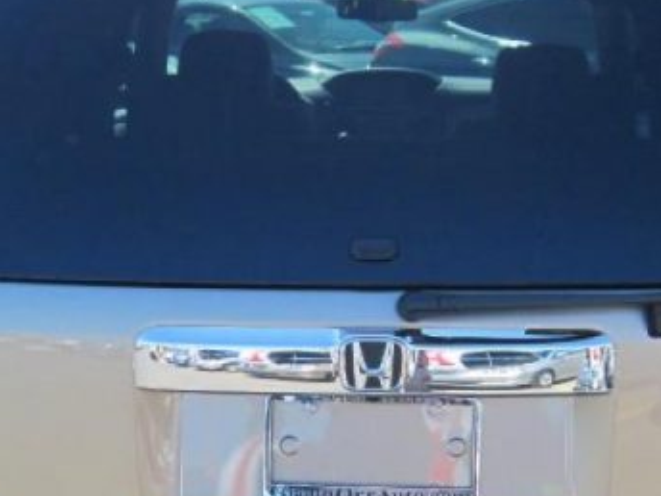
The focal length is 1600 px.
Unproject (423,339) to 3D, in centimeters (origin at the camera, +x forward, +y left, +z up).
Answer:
(269, -16, -15)

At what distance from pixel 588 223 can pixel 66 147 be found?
0.95 m

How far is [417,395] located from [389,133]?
57 cm

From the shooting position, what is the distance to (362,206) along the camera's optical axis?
2801mm

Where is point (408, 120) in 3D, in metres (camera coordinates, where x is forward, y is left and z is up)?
(3.15, -0.15, 0.25)

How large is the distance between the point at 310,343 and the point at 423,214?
31 cm

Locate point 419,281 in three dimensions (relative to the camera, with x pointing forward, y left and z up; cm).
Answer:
(272, -15, -6)

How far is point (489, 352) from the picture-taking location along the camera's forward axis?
270cm

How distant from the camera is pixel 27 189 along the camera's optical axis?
2873 millimetres

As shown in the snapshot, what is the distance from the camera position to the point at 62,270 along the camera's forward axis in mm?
2803

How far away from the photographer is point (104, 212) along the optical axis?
2840 mm

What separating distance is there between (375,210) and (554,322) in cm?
37

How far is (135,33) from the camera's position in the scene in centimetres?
301

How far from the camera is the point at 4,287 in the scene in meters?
2.80

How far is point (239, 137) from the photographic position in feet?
9.58

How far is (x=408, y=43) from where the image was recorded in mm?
3573

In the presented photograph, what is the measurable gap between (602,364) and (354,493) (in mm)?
482

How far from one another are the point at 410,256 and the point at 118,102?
25.2 inches
